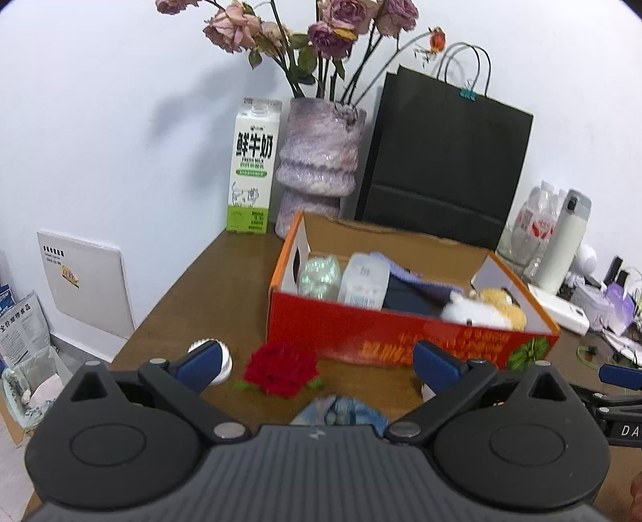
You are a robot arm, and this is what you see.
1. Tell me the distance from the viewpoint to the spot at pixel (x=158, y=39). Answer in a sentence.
The range from the camera to the spot at pixel (x=158, y=39) is 0.440 meters.
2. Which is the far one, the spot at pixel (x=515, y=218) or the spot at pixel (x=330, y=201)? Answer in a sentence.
Comparing the spot at pixel (x=515, y=218) with the spot at pixel (x=330, y=201), the object at greater depth is the spot at pixel (x=515, y=218).
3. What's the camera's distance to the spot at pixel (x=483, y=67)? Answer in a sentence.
The camera sees the spot at pixel (x=483, y=67) at a depth of 0.426 meters.
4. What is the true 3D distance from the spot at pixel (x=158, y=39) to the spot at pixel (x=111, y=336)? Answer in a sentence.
The vector from the spot at pixel (x=158, y=39) to the spot at pixel (x=111, y=336) has a length of 0.919 meters.
